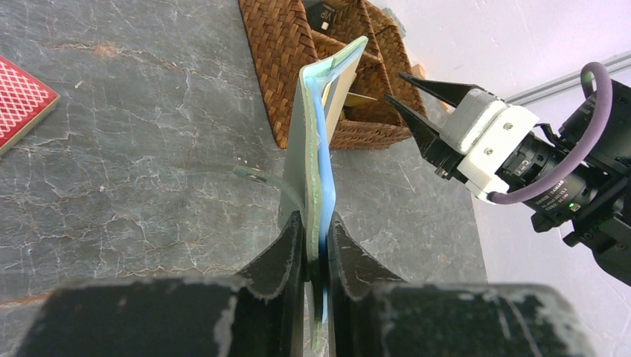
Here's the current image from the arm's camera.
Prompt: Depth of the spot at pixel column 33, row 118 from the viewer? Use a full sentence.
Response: In this image, the depth of the spot at pixel column 33, row 118 is roughly 0.174 metres.

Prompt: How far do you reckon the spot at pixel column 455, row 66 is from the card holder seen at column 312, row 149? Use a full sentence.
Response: The actual distance between the spot at pixel column 455, row 66 and the card holder seen at column 312, row 149 is close to 0.781 metres.

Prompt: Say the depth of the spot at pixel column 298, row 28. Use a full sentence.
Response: The distance from the camera to the spot at pixel column 298, row 28 is 0.302 metres.

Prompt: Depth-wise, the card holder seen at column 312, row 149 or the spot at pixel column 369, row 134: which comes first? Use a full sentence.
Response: Between the card holder seen at column 312, row 149 and the spot at pixel column 369, row 134, the one more in the foreground is the card holder seen at column 312, row 149.

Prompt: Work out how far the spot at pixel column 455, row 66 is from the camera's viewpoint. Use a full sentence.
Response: The depth of the spot at pixel column 455, row 66 is 0.781 metres.

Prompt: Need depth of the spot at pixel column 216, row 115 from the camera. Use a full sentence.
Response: The spot at pixel column 216, row 115 is at a depth of 0.290 metres.

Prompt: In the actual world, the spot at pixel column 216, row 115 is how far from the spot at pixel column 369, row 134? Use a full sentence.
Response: From the spot at pixel column 216, row 115 to the spot at pixel column 369, row 134 it is 0.181 metres.

